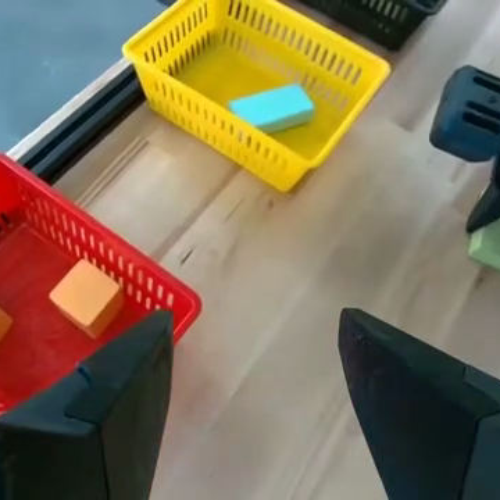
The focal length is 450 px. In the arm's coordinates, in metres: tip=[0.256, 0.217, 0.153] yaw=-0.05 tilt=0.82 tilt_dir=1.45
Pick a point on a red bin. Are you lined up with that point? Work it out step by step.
Red bin: pixel (149, 282)
Spot straight below the gripper: (219, 417)
Offset right in the picture: about -0.041 m
Offset up in the picture: about 0.065 m
Picture right, in the arm's axes = (cos(yaw), sin(yaw)) = (cos(-0.05), sin(-0.05)) = (0.999, -0.050)
Picture up, in the arm's axes = (-sin(yaw), cos(yaw)) = (0.050, 0.999)
Move = offset right * picture right + offset up * picture up = -0.041 * (0.999, -0.050) + 0.065 * (0.050, 0.999) = (-0.038, 0.067) m
Goal = tip + move = (0.256, 0.217) + (-0.038, 0.067) = (0.218, 0.284) m
Distance to move = sqrt((-0.038)^2 + 0.067^2) = 0.077 m
Lined up (within 0.02 m)? 0.077 >= 0.02, so no
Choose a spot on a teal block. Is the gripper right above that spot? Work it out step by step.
Teal block: pixel (270, 107)
Spot straight below the gripper: (219, 417)
Offset right in the picture: about 0.036 m
Offset up in the picture: about 0.215 m
Picture right, in the arm's axes = (cos(yaw), sin(yaw)) = (cos(-0.05), sin(-0.05)) = (0.999, -0.050)
Picture up, in the arm's axes = (-sin(yaw), cos(yaw)) = (0.050, 0.999)
Move = offset right * picture right + offset up * picture up = 0.036 * (0.999, -0.050) + 0.215 * (0.050, 0.999) = (0.047, 0.213) m
Goal = tip + move = (0.256, 0.217) + (0.047, 0.213) = (0.303, 0.430) m
Distance to move = sqrt(0.047^2 + 0.213^2) = 0.218 m
Lined up (within 0.02 m)? 0.218 >= 0.02, so no
